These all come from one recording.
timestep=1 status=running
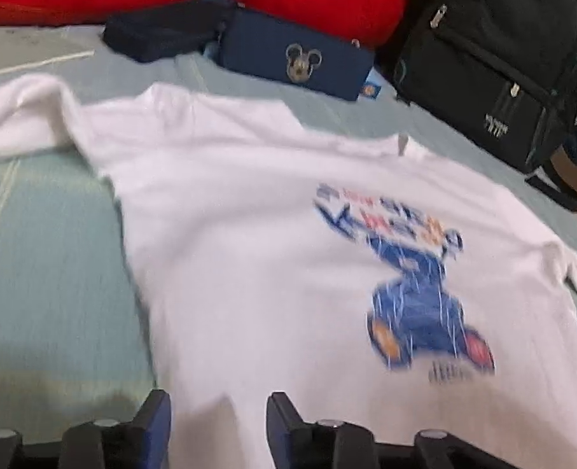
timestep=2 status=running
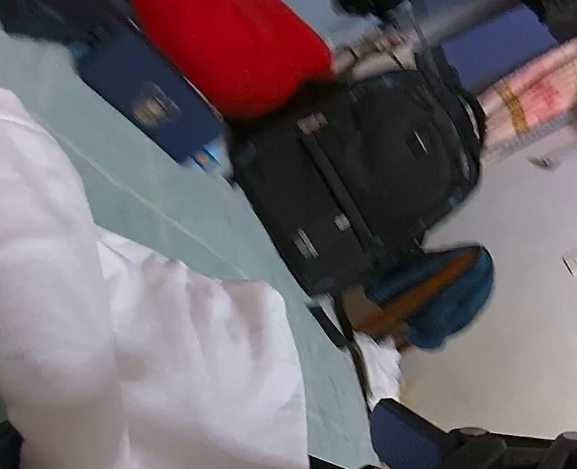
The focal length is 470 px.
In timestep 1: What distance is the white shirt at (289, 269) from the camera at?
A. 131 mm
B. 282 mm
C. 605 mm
B.
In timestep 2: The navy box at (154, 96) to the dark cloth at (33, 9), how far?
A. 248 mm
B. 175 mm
B.
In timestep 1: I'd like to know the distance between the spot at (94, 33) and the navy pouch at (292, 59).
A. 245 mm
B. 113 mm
A.
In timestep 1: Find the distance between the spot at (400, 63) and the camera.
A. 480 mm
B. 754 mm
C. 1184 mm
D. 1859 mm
B.
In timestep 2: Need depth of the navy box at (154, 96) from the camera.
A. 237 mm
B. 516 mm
B.
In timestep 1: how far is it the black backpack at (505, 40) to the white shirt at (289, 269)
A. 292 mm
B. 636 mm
B.
